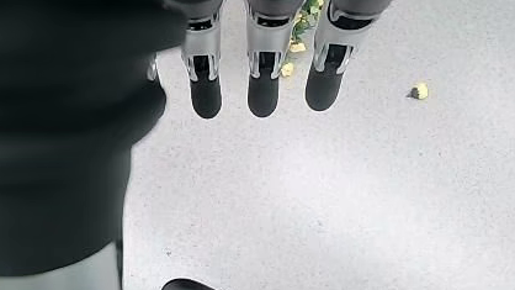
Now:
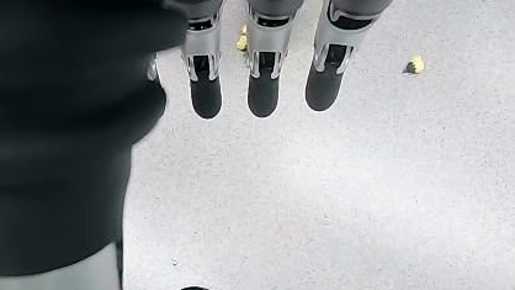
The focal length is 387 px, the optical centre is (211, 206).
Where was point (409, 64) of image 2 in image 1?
[414, 90]
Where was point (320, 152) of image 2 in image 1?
[321, 162]
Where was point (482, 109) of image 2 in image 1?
[477, 140]
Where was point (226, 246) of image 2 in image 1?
[220, 241]
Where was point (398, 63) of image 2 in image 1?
[403, 87]
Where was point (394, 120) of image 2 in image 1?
[394, 140]
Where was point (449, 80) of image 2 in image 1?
[449, 110]
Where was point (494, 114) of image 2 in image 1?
[487, 146]
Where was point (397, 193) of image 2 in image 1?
[389, 209]
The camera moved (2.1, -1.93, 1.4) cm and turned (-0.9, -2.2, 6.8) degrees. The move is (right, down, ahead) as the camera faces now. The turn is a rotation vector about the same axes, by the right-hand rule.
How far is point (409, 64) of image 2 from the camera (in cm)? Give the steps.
In image 1: (414, 90)
Lens distortion: small
With the camera's turn undone = (414, 90) rotated by (0.9, 2.2, -6.8) degrees = (418, 56)
Disparity in x = 418 - 409 = 9 px, too small to triangulate
Depth by eye ≈ 61.5 cm
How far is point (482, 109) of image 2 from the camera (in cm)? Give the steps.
In image 1: (477, 140)
Lens distortion: small
With the camera's turn undone = (477, 140) rotated by (0.9, 2.2, -6.8) degrees = (490, 99)
Disparity in y = 99 - 109 = -10 px
Pixels from centre = 99 - 206 = -107 px
Depth = (focal length × move down - pixels from centre × move ahead) / disparity = (387 × (-1.93) - (-107) × 1.4) / (-10) = (-746.91 - (-149.8)) / (-10) = -597.11 / (-10) = 59.7 cm
